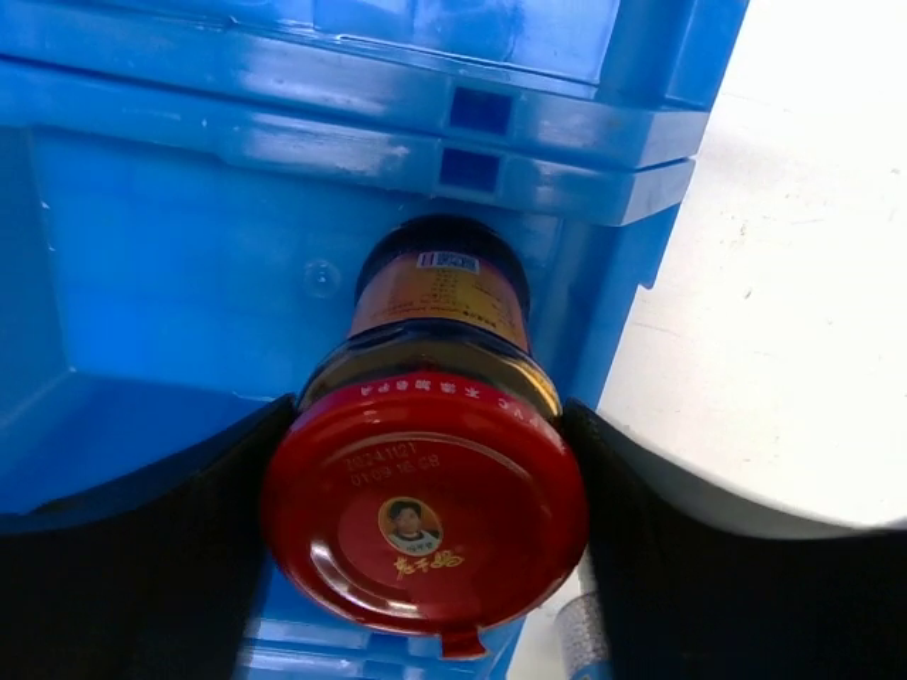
**Question:** Ignore everything else; how wide is the red-capped jar (centimetres)? Answer in a sentence.
**Answer:** It's about 6.1 centimeters across.

**Question:** How far off is the red-capped jar from whoever took this picture (centimetres)? Answer in a sentence.
**Answer:** It's roughly 10.3 centimeters from the lens.

**Question:** Estimate how far from the lens the blue bin is. I need it in centimetres. Tell me briefly.
**Answer:** 23.0 centimeters.

